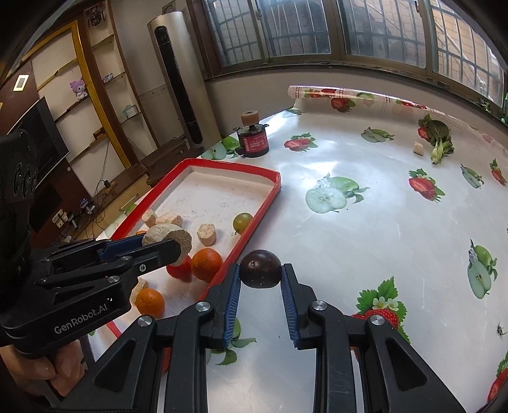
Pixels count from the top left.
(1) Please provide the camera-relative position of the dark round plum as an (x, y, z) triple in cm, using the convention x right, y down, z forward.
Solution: (0.1, 2.9, 11.4)
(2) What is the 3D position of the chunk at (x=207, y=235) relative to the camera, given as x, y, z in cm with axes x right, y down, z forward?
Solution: (-6.4, 2.1, 23.7)
